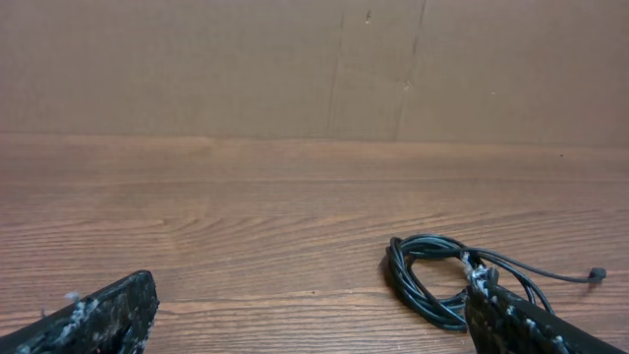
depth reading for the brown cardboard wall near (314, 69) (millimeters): 571
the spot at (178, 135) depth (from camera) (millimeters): 583
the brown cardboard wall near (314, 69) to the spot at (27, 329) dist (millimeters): 560
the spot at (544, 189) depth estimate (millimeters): 536
